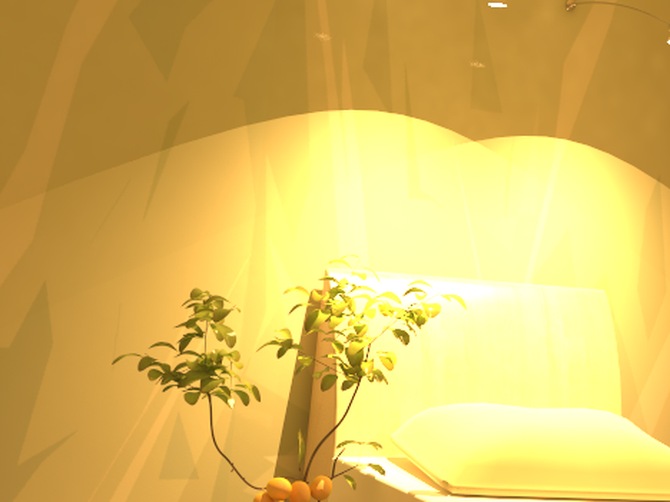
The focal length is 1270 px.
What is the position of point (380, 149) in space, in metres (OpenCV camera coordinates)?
(0.13, -0.30, 3.74)

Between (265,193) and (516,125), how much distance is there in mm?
883

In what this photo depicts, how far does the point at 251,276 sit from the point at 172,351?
12.0 inches

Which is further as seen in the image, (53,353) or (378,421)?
(378,421)

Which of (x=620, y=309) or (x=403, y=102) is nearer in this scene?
(x=403, y=102)

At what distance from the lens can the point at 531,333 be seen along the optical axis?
3.88m

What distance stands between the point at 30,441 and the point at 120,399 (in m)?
0.26

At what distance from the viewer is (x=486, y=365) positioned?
148 inches

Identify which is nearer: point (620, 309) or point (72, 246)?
point (72, 246)

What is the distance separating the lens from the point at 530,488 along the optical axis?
318cm

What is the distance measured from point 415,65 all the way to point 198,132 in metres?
0.72

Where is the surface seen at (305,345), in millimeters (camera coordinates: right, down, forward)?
(-84, 272, 3671)

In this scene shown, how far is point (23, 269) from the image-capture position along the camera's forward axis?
3.28m

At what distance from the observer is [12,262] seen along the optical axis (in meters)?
3.27

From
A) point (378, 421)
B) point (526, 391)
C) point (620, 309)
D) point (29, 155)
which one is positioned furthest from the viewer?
point (620, 309)

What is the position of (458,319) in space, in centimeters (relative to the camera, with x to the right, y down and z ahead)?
(37, 20, 377)

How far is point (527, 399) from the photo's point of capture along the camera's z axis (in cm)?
382

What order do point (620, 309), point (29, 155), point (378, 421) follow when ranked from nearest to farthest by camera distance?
point (29, 155), point (378, 421), point (620, 309)

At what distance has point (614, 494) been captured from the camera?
10.6ft

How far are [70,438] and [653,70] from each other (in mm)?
2231

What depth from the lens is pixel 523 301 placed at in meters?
3.91

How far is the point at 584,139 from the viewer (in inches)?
161

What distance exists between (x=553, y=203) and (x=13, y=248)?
1715mm
